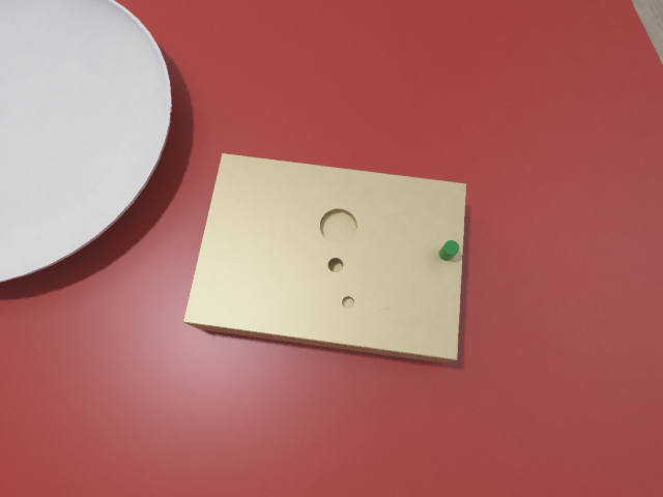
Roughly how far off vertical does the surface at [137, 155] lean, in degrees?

Roughly 66°

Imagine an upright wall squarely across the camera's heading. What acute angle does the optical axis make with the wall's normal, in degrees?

Roughly 73°

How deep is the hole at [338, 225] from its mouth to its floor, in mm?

Roughly 6 mm

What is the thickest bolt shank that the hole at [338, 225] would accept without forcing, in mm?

Roughly 24 mm

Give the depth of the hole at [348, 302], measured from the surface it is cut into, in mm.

Roughly 5 mm

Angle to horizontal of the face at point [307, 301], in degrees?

Roughly 0°

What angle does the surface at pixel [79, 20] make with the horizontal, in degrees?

Roughly 29°

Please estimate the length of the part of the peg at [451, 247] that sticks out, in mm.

Roughly 13 mm

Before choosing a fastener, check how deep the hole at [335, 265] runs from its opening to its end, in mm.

Roughly 10 mm

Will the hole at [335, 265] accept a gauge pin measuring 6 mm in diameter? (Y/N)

Y

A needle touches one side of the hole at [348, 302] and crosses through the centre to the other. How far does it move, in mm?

Roughly 7 mm

